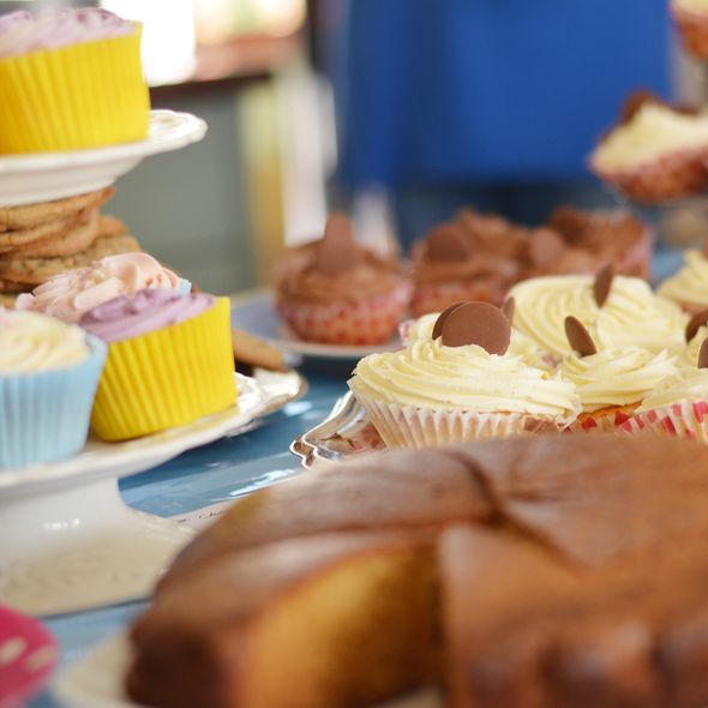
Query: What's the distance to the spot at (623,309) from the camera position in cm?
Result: I'd estimate 88.3 cm.
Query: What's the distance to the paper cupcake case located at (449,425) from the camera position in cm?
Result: I'd estimate 74.4 cm.
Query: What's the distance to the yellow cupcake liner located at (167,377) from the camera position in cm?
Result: I'd estimate 69.0 cm.
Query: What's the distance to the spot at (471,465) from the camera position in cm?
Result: I'd estimate 63.7 cm.
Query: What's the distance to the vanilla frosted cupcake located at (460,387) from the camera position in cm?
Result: I'd estimate 74.4 cm.
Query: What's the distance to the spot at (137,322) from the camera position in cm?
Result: I'd estimate 68.8 cm.
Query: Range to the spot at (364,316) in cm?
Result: 99.5 cm.
